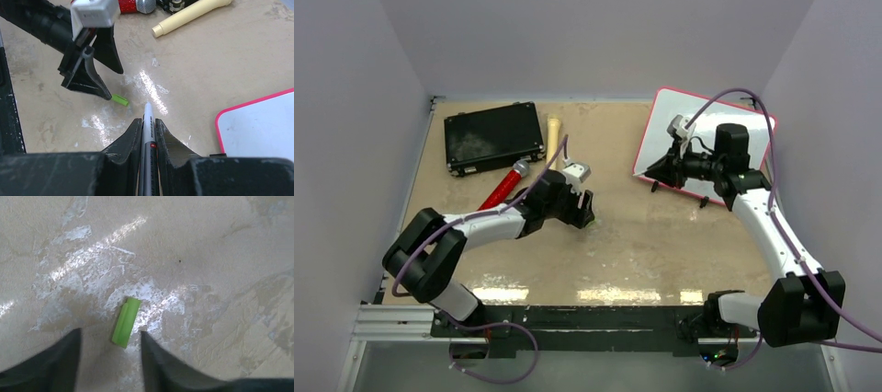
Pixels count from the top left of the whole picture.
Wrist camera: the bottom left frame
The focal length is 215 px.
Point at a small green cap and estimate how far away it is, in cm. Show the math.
Location: (125, 322)
Edge pixels: (118, 345), (134, 297)
Apparent size = sqrt((134 - 118)**2 + (345 - 297)**2) = 51 px
True size ~ 4.1 cm
Distance from the camera = focal length * true size / apparent size = 215 * 4.1 / 51 = 17.3 cm
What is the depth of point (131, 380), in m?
0.184
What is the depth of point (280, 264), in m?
0.217
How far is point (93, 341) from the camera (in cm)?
17.6
